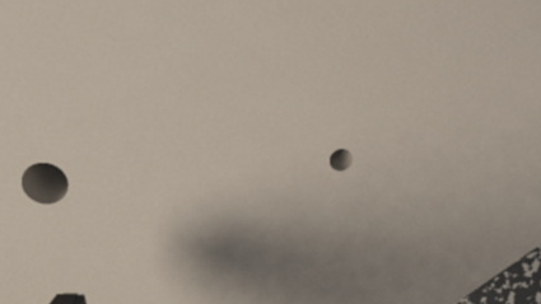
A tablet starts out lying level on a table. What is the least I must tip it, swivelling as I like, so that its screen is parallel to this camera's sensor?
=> ~20 degrees
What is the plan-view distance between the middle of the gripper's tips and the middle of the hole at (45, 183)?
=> ~6.0 centimetres
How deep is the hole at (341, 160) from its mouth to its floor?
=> ~0.9 centimetres
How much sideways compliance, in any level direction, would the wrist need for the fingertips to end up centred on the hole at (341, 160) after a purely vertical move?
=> ~2.3 centimetres
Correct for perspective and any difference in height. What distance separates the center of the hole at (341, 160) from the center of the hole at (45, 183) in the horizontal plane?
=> ~6.7 centimetres
